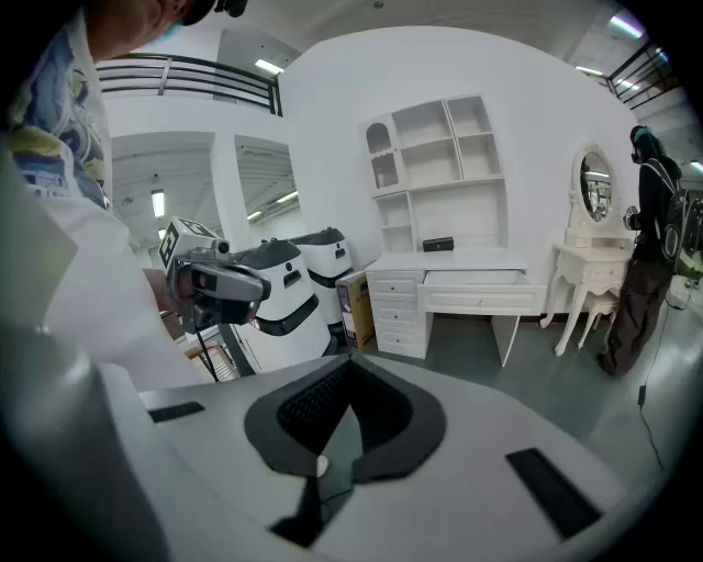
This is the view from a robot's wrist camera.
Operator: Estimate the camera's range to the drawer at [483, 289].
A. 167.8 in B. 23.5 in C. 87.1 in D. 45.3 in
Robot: B
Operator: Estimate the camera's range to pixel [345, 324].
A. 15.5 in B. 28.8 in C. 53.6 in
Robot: C
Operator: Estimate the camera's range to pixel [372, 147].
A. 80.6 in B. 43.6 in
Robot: B
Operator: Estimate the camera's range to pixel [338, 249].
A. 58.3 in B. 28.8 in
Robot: A
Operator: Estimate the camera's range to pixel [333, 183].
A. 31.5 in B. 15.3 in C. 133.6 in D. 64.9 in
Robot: D
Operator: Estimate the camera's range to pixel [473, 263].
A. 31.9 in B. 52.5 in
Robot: A
